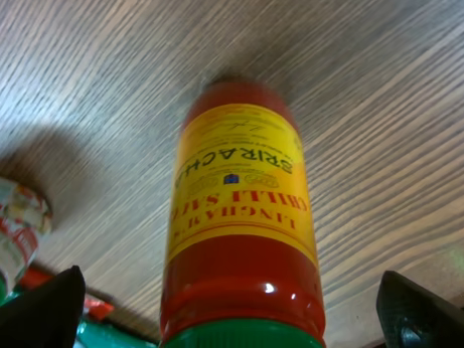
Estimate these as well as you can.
Fingertips to the bottle at x=244, y=297: how far? 1.6 cm
